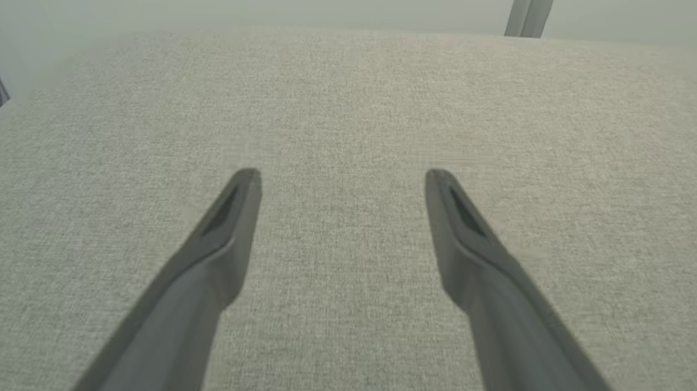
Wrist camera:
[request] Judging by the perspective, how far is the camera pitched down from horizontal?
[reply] 47°.
